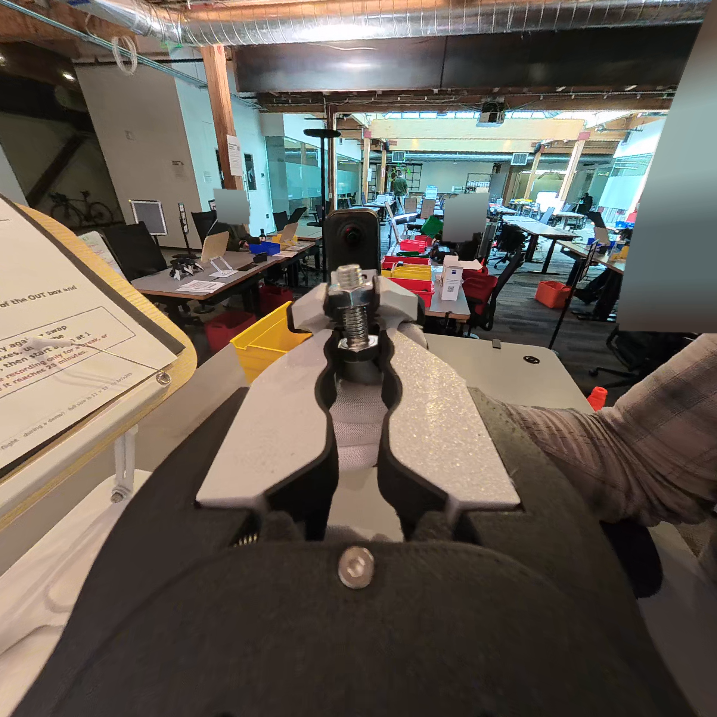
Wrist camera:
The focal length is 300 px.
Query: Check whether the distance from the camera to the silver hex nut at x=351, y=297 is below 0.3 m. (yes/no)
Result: Yes.
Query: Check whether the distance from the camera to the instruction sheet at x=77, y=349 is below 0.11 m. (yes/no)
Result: No.
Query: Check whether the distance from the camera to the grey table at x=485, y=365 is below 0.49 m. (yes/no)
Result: No.
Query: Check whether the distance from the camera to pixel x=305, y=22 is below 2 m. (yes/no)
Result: No.
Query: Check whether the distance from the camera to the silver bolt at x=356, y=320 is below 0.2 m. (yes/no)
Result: Yes.
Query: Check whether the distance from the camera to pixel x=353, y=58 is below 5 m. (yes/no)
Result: Yes.
